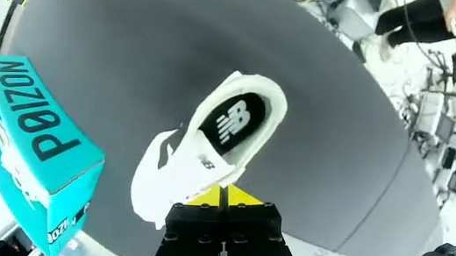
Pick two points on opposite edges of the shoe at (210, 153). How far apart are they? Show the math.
Actual span ≈ 8.5 cm
Opposite edges: (188, 125), (235, 183)
Apparent span = √((235 - 188)² + (183 - 125)²) = 75 px
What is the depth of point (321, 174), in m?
0.30
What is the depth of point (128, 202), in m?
0.30
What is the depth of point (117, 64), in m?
0.27
